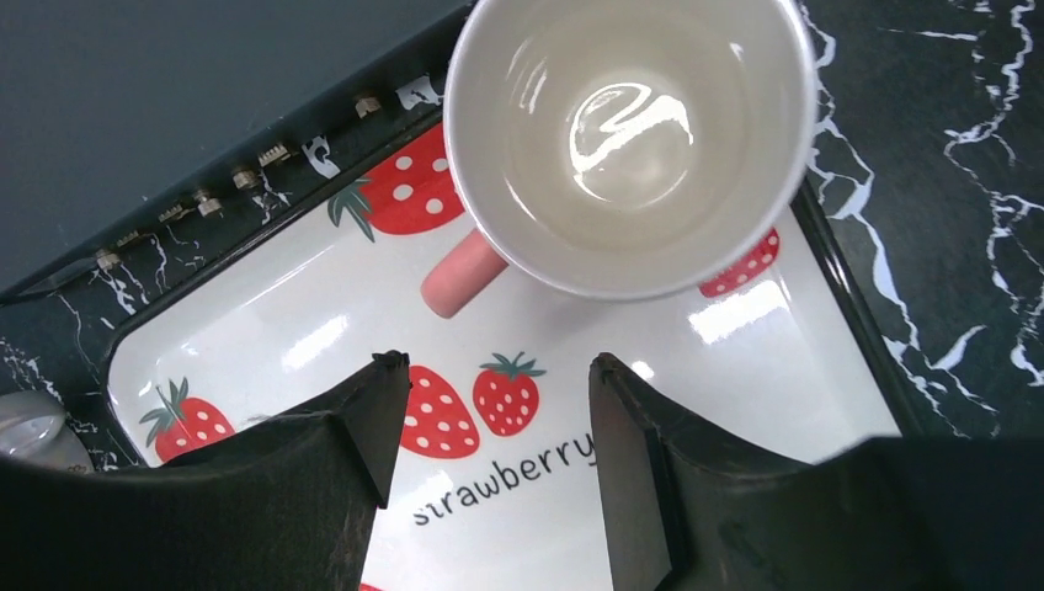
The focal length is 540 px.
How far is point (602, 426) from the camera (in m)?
0.122
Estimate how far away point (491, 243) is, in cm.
12.7
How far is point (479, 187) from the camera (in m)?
0.131
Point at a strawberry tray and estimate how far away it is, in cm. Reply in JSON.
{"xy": [259, 335], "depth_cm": 27.2}
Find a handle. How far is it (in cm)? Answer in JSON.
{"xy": [465, 271], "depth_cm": 14.9}
